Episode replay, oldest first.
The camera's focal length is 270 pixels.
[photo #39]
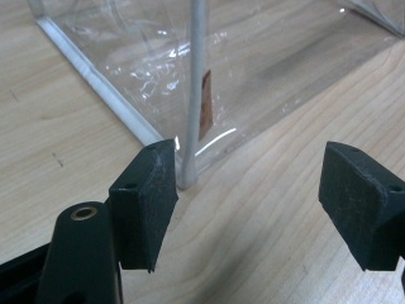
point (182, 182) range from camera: 14.7 centimetres
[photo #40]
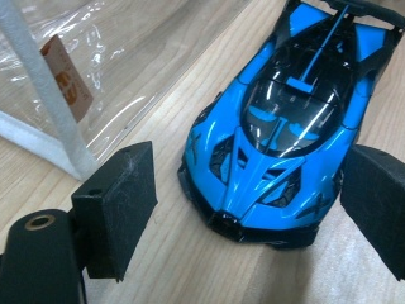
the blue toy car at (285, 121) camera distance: 11.6 centimetres
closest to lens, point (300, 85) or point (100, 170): point (100, 170)
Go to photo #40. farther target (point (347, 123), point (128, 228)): point (347, 123)
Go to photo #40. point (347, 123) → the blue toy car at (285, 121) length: 2.8 centimetres
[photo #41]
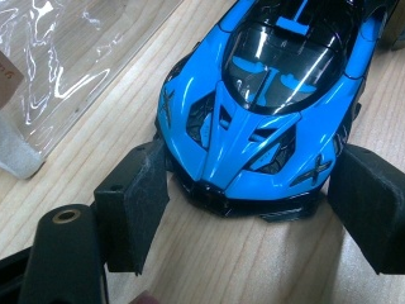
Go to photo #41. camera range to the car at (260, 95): 8.6 centimetres
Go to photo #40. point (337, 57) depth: 13.1 centimetres
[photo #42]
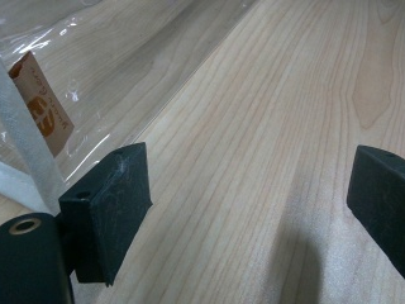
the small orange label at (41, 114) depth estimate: 9.0 centimetres
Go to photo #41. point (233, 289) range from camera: 9.0 centimetres
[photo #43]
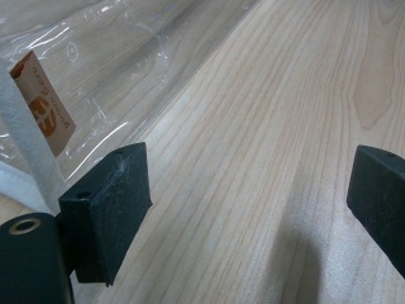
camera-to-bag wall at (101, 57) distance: 17.2 centimetres
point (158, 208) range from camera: 11.7 centimetres
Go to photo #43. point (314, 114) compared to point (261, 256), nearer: point (261, 256)
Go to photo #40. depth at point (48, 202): 12.9 centimetres
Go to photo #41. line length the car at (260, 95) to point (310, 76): 1.7 centimetres
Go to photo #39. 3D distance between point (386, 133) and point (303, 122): 5.5 centimetres
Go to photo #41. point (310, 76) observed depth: 8.5 centimetres
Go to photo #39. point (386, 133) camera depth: 17.0 centimetres
